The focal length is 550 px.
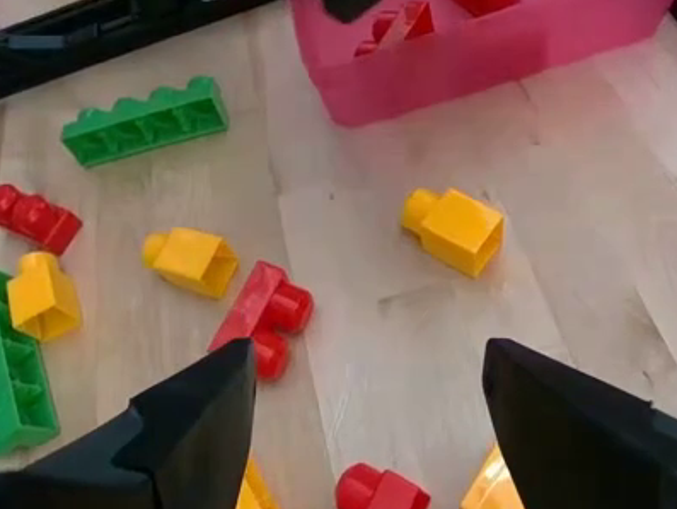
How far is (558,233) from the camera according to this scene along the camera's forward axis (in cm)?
33.3

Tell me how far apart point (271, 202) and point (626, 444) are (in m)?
0.339

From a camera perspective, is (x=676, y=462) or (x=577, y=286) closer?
(x=676, y=462)

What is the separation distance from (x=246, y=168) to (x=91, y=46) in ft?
0.705

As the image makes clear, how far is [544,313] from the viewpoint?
312mm

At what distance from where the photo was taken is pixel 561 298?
1.030ft

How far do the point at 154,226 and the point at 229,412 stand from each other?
1.125ft

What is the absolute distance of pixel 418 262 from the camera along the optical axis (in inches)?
13.52

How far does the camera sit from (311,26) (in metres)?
0.462

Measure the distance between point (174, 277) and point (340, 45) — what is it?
0.233 metres

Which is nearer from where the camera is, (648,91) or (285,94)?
(648,91)

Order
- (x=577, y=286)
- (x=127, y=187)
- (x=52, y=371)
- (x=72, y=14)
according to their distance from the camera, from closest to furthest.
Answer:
(x=577, y=286) < (x=52, y=371) < (x=127, y=187) < (x=72, y=14)

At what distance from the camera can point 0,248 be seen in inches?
16.64

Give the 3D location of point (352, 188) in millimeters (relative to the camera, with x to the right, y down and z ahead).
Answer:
(9, -45, 381)

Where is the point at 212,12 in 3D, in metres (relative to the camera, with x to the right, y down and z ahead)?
(-0.113, -0.216, 0.491)

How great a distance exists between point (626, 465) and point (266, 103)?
0.408m

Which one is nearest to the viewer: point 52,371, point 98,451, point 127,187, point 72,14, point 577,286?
point 98,451

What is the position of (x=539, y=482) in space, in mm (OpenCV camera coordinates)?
(31, 35, 85)

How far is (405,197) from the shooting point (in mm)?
368

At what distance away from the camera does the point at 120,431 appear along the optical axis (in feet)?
0.214

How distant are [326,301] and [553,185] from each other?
160 mm

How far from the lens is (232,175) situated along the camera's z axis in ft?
1.341

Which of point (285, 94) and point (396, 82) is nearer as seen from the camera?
point (396, 82)
